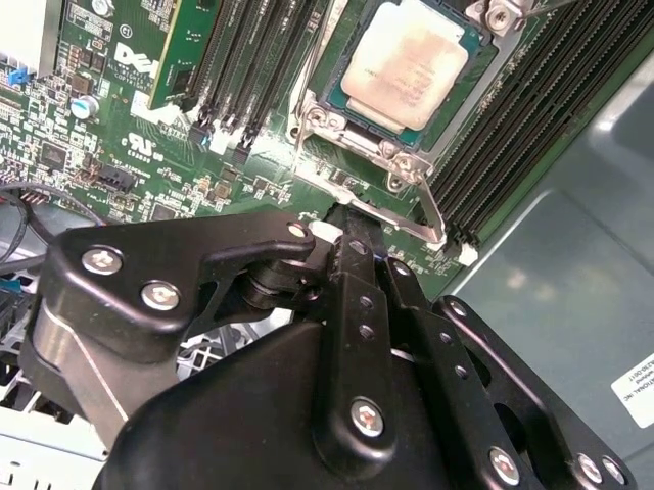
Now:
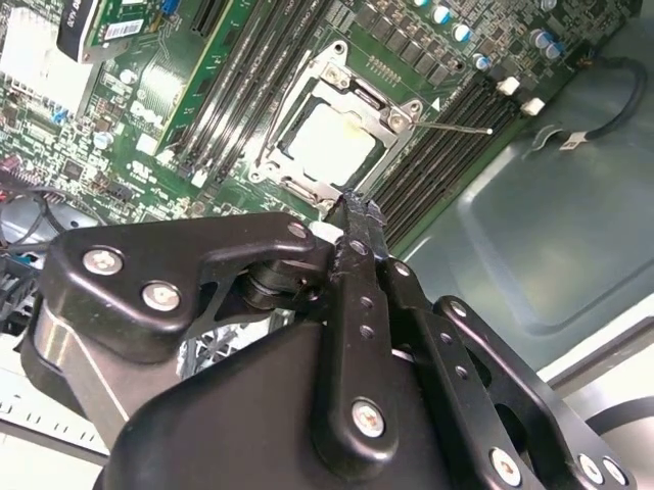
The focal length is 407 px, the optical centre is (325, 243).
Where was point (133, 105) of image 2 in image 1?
[117, 50]
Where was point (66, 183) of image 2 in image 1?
[48, 176]
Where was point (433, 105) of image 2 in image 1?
out of view
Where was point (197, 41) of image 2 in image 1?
out of view
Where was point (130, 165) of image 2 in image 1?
[126, 140]
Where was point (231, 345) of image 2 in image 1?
hidden
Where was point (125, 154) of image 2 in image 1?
[117, 125]
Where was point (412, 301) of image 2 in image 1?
on the gripper
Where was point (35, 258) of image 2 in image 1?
[26, 280]
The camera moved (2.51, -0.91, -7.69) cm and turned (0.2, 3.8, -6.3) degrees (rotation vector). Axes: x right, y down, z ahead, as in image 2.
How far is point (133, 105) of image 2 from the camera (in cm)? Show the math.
Same point in image 1: (117, 50)
Lens distortion: small
Corrected for the turn = (117, 50) rotated by (-0.2, -3.8, 6.3) degrees = (106, 21)
Disparity in y = 21 − 105 = -84 px
Pixels from centre = 21 − 243 = -222 px
Depth = (focal length × move down − pixels from centre × move ahead) ÷ disparity = (407 × (-0.91) − (-222) × (-7.69)) ÷ (-84) = (-370.37 − 1707.18) ÷ (-84) = -2077.55 ÷ (-84) = 24.7 cm
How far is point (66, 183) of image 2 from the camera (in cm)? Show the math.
Same point in image 1: (48, 176)
Lens distortion: small
Corrected for the turn = (48, 176) rotated by (-0.2, -3.8, 6.3) degrees = (16, 141)
Disparity in x = 16 − 66 = -50 px
Pixels from centre = 16 − 325 = -309 px
Depth = (focal length × move right − pixels from centre × move ahead) ÷ disparity = (407 × 2.51 − (-309) × (-7.69)) ÷ (-50) = (1021.57 − 2376.21) ÷ (-50) = -1354.64 ÷ (-50) = 27.1 cm
